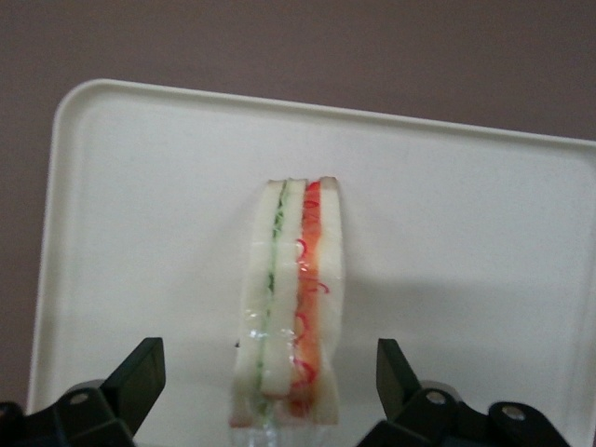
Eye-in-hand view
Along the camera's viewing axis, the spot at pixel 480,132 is 239 millimeters out.
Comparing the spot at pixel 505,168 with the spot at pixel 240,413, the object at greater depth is the spot at pixel 505,168.
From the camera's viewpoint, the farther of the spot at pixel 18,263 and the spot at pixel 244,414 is the spot at pixel 18,263.
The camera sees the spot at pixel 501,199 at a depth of 244 millimeters.
